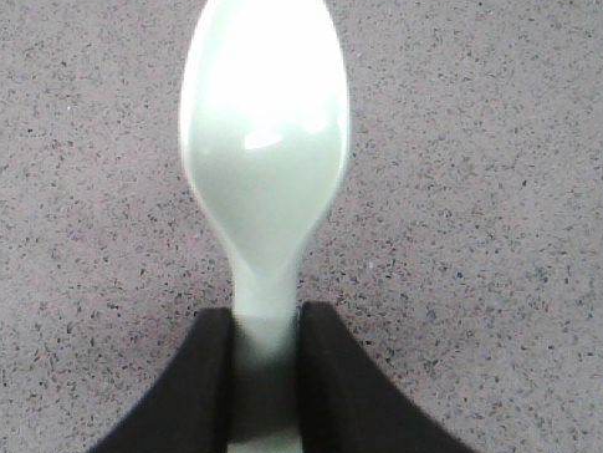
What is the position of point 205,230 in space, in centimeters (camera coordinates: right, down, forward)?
(-5.2, 0.3, 33.5)

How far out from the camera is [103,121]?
1.143ft

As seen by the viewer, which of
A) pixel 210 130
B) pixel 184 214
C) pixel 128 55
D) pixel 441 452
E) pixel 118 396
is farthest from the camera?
pixel 128 55

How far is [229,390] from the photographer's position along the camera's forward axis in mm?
108

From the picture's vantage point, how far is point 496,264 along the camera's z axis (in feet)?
1.113

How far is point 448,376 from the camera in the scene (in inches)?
12.62

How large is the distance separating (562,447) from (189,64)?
28.1cm

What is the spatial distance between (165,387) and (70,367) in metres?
0.247

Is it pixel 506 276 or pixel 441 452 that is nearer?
pixel 441 452

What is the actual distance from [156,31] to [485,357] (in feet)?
0.863

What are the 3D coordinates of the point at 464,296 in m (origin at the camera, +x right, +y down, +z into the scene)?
(0.085, 0.036, 0.333)

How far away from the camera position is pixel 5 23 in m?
0.364

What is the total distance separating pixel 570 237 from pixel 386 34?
0.157 metres

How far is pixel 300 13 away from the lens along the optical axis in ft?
0.385

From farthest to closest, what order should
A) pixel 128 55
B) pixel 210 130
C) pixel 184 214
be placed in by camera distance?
pixel 128 55, pixel 184 214, pixel 210 130

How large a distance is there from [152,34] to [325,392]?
0.326 m

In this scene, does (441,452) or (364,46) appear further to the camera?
(364,46)

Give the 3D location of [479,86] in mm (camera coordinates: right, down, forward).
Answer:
(105, -83, 371)

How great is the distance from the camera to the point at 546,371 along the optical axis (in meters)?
0.324

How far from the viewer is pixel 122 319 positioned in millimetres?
317

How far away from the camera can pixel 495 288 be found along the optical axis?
335 mm
